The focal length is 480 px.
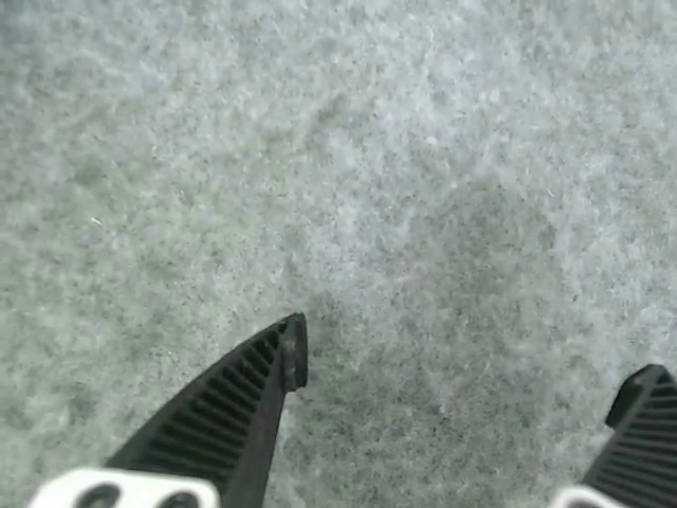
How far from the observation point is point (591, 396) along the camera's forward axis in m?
0.172

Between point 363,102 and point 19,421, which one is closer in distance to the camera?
point 19,421

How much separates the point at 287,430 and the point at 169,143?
0.307ft

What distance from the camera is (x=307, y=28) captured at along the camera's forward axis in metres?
0.157

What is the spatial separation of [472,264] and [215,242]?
0.085 meters

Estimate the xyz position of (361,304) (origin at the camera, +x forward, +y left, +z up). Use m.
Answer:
(0.154, -0.009, -0.018)

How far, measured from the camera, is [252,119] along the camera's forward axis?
0.151 meters

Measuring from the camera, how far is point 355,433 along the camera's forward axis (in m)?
0.151

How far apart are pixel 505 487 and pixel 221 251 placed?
0.121 meters

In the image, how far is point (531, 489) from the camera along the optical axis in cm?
16.3

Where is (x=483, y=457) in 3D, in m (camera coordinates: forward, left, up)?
(0.160, -0.050, -0.069)

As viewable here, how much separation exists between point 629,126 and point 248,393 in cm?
17.2

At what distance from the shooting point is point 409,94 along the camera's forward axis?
0.537 ft

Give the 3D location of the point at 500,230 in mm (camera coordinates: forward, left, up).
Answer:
(167, -58, 7)

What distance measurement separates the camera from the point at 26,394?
0.429 ft

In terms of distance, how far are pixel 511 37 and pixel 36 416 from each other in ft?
0.633

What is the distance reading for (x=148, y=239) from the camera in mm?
141

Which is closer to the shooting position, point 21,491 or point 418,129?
point 21,491

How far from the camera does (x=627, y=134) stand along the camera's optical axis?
0.182 metres

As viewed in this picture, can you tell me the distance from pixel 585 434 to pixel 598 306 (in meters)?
0.045
